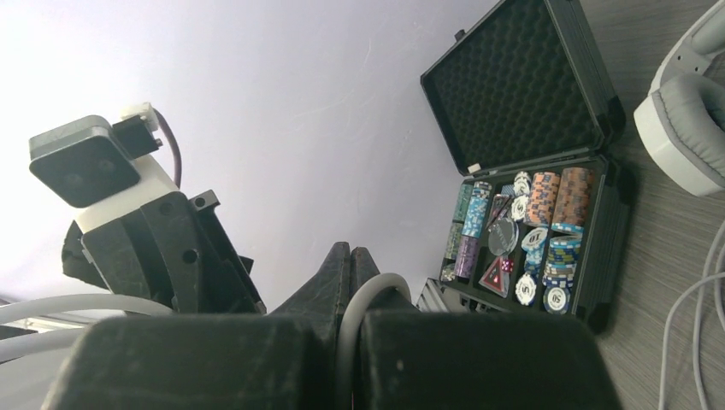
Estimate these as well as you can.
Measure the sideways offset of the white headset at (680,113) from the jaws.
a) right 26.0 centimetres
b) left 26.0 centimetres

a

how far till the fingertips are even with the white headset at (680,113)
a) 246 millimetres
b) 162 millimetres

b

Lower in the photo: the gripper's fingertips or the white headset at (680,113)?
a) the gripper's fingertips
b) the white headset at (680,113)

a

